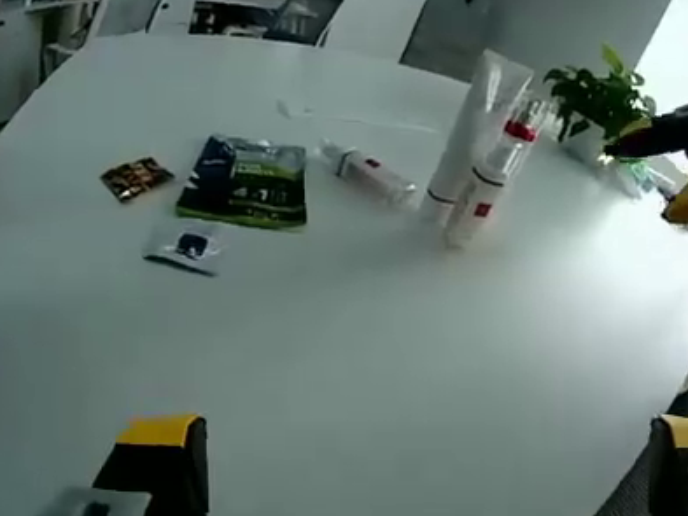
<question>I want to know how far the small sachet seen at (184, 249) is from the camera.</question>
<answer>27 centimeters.</answer>
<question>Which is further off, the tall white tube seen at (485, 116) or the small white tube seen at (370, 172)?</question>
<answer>The small white tube lies farther out.</answer>
